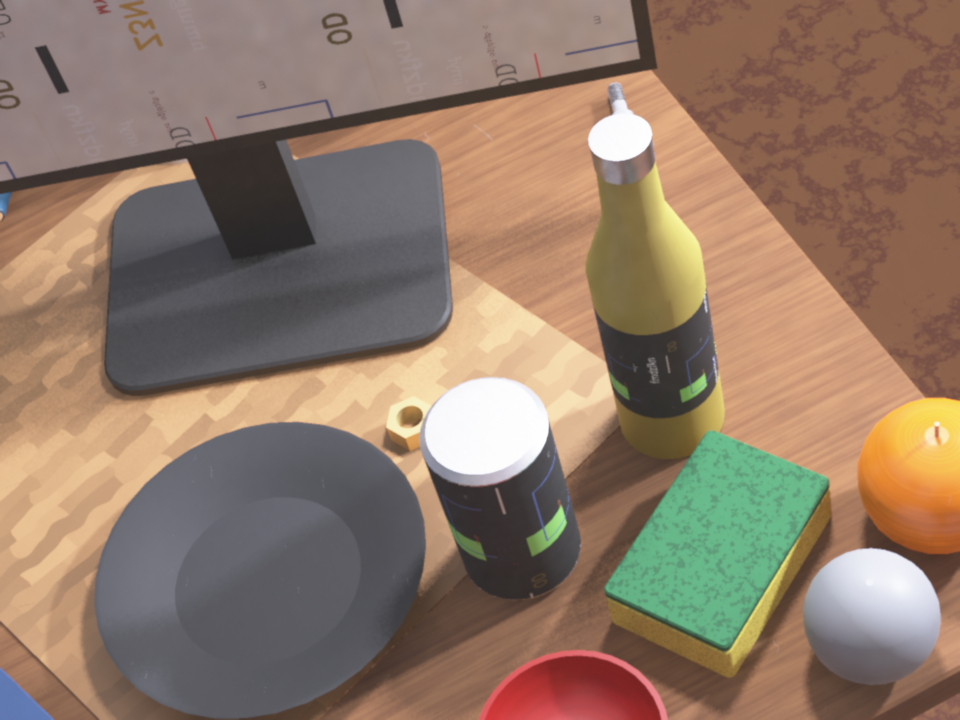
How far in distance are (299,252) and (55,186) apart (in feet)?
0.67

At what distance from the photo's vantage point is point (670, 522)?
100.0 centimetres

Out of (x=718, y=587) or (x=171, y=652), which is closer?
(x=718, y=587)

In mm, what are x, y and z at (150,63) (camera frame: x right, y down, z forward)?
(-184, -165, 1057)

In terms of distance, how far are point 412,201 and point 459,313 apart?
9.3 cm

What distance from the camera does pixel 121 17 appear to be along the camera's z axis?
1.03m

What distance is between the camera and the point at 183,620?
3.465 feet

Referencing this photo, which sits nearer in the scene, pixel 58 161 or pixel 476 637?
pixel 476 637

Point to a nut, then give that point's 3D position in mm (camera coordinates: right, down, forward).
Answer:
(403, 416), at (-45, 33, 1110)

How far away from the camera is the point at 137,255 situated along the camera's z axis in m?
1.22

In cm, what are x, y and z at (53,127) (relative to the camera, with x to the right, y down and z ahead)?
(-24.5, -13.4, 109.0)

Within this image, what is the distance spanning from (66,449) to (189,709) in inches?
8.71

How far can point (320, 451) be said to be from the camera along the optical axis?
3.589 ft

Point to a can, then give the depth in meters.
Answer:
[501, 487], 0.938 meters

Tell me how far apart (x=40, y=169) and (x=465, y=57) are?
0.856 feet

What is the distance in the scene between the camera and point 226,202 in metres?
1.16

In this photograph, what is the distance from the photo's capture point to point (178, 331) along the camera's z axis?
1178mm

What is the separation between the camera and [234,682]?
1.02m
